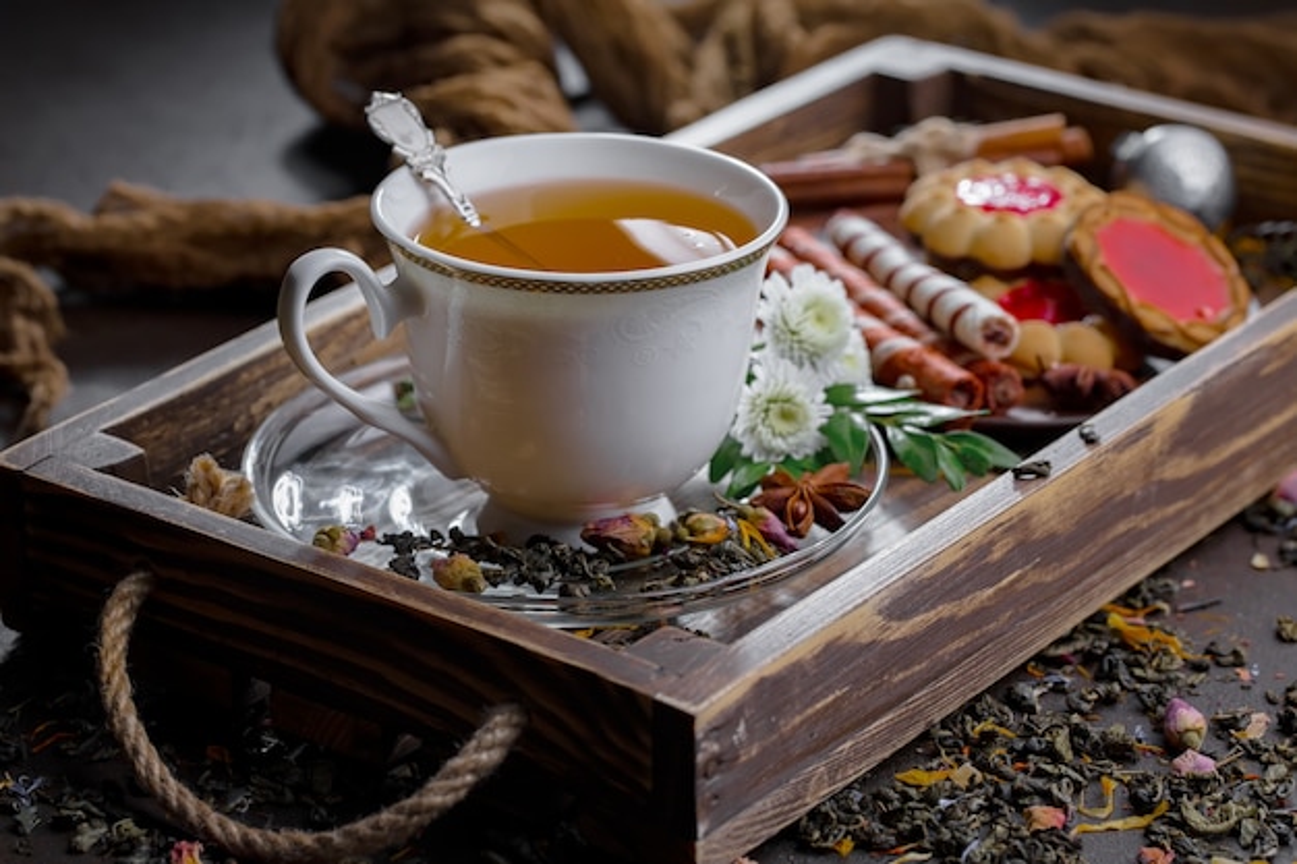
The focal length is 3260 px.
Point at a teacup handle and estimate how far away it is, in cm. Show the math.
Location: (382, 326)
Endpoints: (303, 255), (448, 477)
Size in the image = √((448 − 303)² + (477 − 255)²) = 265 px
Actual size ≈ 6.2 cm
Distance from the camera = focal length × actual size ÷ size in the image = 3260 × 6.2 ÷ 265 = 76.3 cm
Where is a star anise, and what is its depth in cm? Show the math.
Location: (811, 498)
Endpoints: (753, 500), (869, 494)
Size in the image = √((869 − 753)² + (500 − 494)²) = 116 px
Actual size ≈ 2.8 cm
Distance from the camera = focal length × actual size ÷ size in the image = 3260 × 2.8 ÷ 116 = 78.7 cm
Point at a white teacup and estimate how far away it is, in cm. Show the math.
Location: (556, 336)
Endpoints: (286, 349), (751, 324)
Size in the image = √((751 − 286)² + (349 − 324)²) = 466 px
Actual size ≈ 10.8 cm
Distance from the camera = focal length × actual size ÷ size in the image = 3260 × 10.8 ÷ 466 = 75.6 cm
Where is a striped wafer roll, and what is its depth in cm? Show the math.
Location: (925, 286)
Endpoints: (829, 220), (1012, 349)
Size in the image = √((1012 − 829)² + (349 − 220)²) = 224 px
Actual size ≈ 6.3 cm
Distance from the camera = focal length × actual size ÷ size in the image = 3260 × 6.3 ÷ 224 = 91.7 cm
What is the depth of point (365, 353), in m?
0.872
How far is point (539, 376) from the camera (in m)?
0.747
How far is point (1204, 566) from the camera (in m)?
0.847
